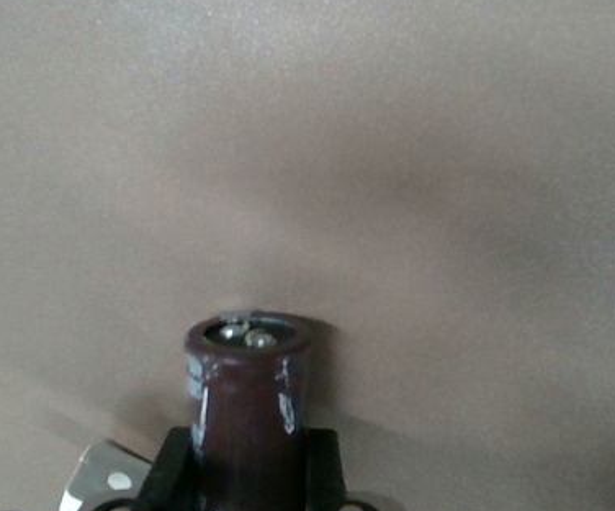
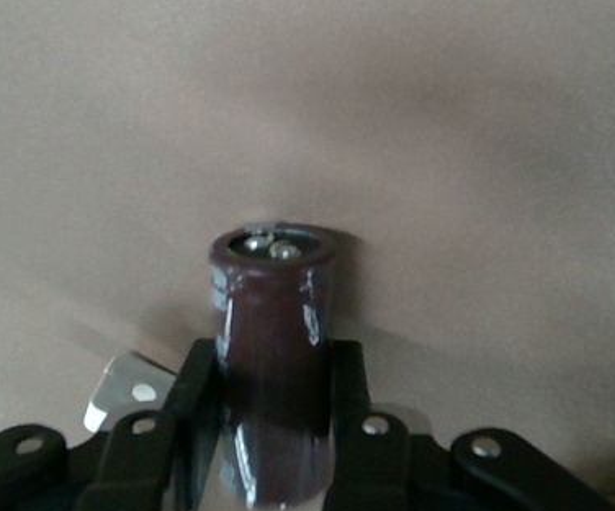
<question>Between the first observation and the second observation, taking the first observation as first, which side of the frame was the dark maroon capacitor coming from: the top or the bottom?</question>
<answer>The bottom.</answer>
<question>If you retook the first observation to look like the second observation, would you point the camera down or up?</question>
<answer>Down.</answer>
